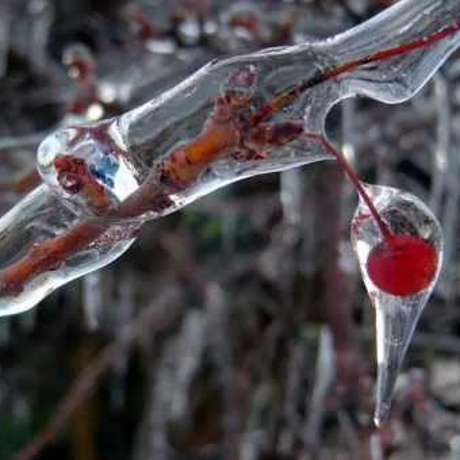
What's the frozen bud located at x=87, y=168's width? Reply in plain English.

Width-wise, the frozen bud located at x=87, y=168 comes in at 1.0cm.

